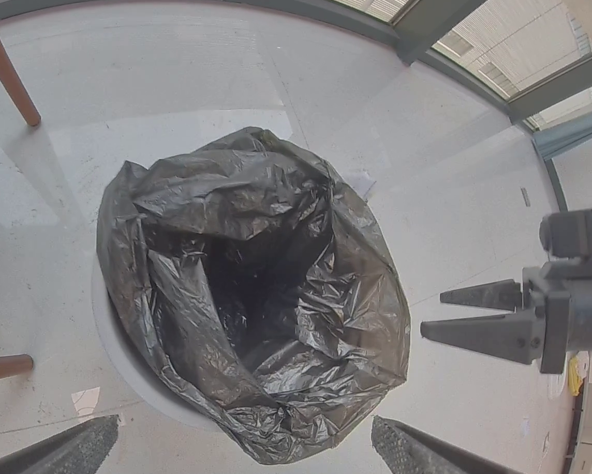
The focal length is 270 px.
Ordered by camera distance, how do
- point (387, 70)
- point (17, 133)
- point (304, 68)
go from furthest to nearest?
point (387, 70), point (304, 68), point (17, 133)

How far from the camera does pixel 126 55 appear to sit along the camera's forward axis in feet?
1.440

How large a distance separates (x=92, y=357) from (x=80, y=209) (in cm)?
23.3

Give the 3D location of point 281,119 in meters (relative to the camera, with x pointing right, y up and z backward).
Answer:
(-0.025, 0.253, -0.576)

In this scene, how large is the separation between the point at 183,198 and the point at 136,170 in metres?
0.045

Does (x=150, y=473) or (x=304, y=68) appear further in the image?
(x=304, y=68)

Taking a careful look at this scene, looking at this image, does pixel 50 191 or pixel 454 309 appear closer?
pixel 50 191

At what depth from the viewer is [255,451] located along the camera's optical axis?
136 millimetres

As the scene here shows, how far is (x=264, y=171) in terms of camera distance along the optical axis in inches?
8.51

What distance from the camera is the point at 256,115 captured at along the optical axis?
54.7 cm

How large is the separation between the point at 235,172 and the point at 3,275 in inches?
15.67

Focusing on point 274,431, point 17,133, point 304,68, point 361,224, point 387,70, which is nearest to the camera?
point 274,431

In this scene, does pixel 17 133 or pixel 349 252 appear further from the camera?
pixel 17 133

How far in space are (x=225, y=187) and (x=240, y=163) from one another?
2.8cm

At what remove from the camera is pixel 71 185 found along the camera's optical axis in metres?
0.333

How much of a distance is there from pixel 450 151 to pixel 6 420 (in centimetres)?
139.6

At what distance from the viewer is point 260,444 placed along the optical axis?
13.6cm

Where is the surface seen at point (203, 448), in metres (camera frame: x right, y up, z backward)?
(-0.134, -0.333, -0.324)

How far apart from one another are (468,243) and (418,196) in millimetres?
291

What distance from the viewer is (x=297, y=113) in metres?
0.607

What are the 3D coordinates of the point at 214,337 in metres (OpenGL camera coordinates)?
(-0.050, -0.062, -0.155)

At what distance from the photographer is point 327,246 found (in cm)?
23.1

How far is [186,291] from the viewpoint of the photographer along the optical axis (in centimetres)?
15.8
